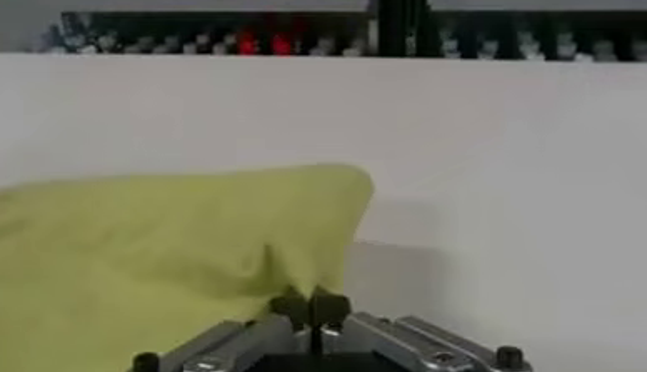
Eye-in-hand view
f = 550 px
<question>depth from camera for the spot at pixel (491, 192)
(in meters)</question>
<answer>Approx. 0.365 meters.</answer>
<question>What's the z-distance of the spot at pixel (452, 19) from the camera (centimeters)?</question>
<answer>Approx. 119.2 centimeters.</answer>
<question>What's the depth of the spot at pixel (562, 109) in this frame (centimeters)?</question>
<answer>Approx. 45.0 centimeters.</answer>
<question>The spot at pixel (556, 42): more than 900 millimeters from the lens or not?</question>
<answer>Yes.</answer>
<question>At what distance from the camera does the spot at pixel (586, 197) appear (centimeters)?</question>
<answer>Approx. 35.6 centimeters.</answer>
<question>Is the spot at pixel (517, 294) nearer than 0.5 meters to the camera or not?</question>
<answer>Yes.</answer>
